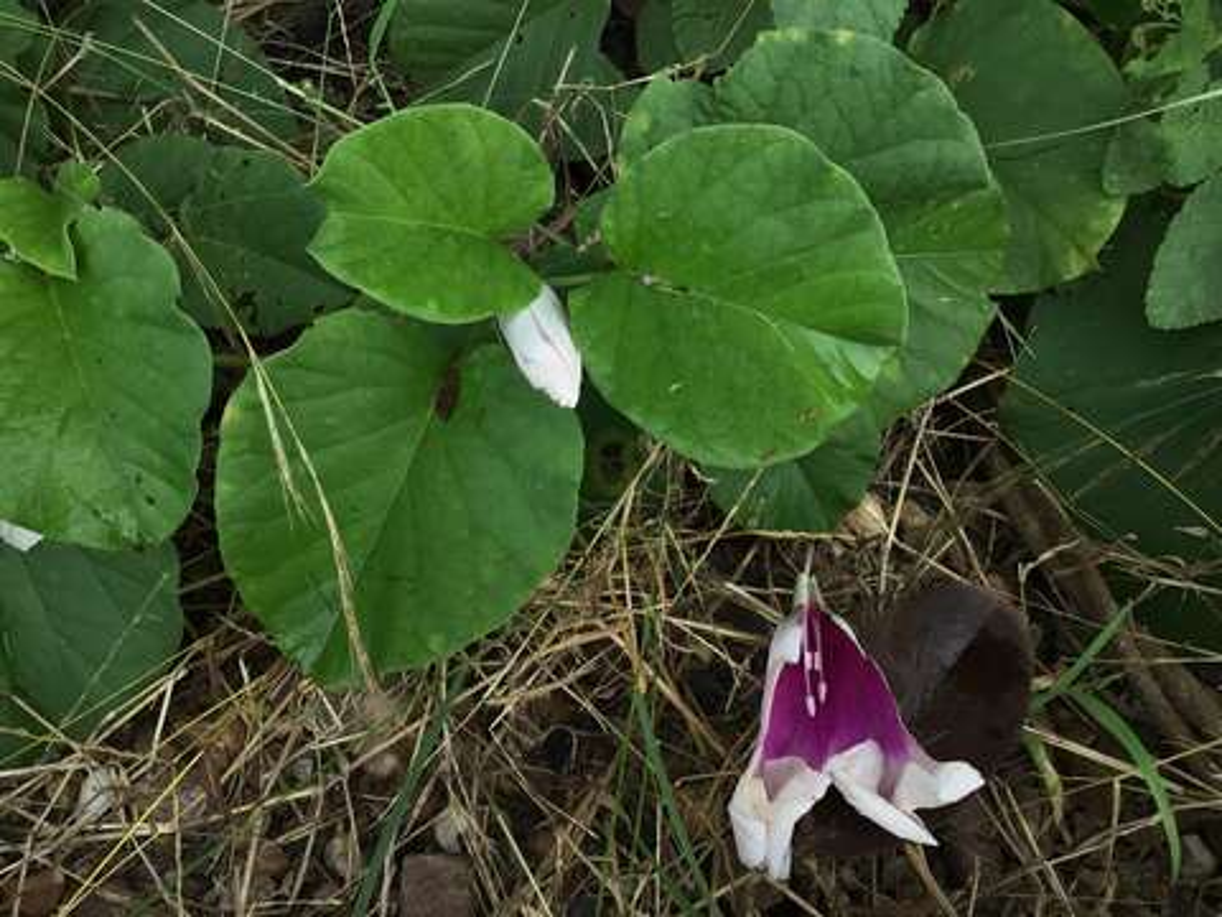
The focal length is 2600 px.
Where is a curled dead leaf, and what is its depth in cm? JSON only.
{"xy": [940, 694], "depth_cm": 65.4}
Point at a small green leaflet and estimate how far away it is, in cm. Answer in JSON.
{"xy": [434, 212], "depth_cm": 58.7}
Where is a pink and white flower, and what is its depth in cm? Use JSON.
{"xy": [833, 742], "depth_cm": 62.7}
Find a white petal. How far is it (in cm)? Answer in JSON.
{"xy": [546, 347], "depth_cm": 59.8}
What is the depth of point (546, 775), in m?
0.689
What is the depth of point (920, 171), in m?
0.616
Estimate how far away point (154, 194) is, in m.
0.658
